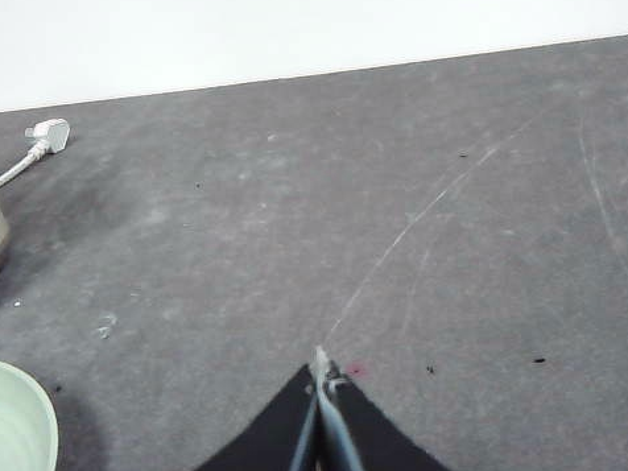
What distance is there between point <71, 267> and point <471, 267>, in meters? ~0.277 m
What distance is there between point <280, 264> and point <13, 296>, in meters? ~0.182 m
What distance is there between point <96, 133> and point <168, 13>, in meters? ~0.181 m
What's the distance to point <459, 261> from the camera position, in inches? ~14.4 in
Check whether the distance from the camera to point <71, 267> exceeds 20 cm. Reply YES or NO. YES
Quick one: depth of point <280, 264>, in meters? ~0.394 m
